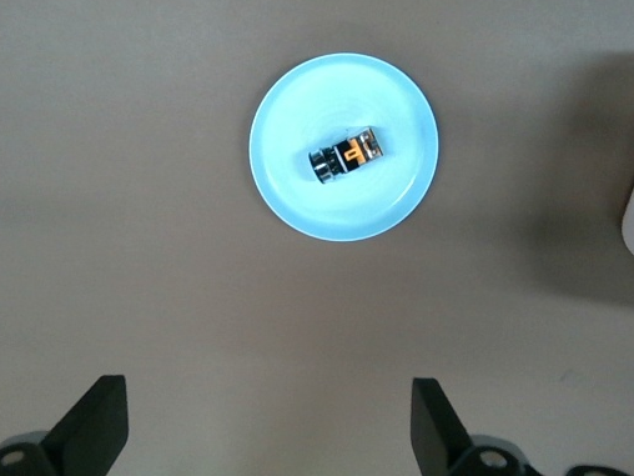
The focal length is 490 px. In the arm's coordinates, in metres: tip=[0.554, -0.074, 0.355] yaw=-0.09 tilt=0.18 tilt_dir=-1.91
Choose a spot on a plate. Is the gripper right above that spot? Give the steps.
Plate: pixel (302, 198)
Where the gripper would land: (304, 193)
Offset right in the picture ≈ -0.003 m
Offset up in the picture ≈ -0.004 m
Picture right, in the arm's axes = (cos(yaw), sin(yaw)) = (cos(-0.09), sin(-0.09)) = (0.996, -0.090)
Picture up, in the arm's axes = (-sin(yaw), cos(yaw)) = (0.090, 0.996)
Move = offset right · picture right + offset up · picture up = -0.003 · (0.996, -0.090) + (-0.004) · (0.090, 0.996) = (-0.003, -0.004) m
Goal = tip + move = (0.554, -0.074) + (-0.003, -0.004) = (0.551, -0.078) m
Distance to move = √((-0.003)² + (-0.004)²) = 0.005 m
Lined up (within 0.02 m)? 0.005 < 0.02, so yes
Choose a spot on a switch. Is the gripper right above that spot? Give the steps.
Switch: pixel (346, 156)
Where the gripper would land: (304, 193)
Offset right in the picture ≈ 0.041 m
Offset up in the picture ≈ 0.043 m
Picture right, in the arm's axes = (cos(yaw), sin(yaw)) = (cos(-0.09), sin(-0.09)) = (0.996, -0.090)
Picture up, in the arm's axes = (-sin(yaw), cos(yaw)) = (0.090, 0.996)
Move = offset right · picture right + offset up · picture up = 0.041 · (0.996, -0.090) + 0.043 · (0.090, 0.996) = (0.045, 0.039) m
Goal = tip + move = (0.554, -0.074) + (0.045, 0.039) = (0.599, -0.035) m
Distance to move = √(0.045² + 0.039²) = 0.060 m
Lined up (within 0.02 m)? 0.060 ≥ 0.02, so no
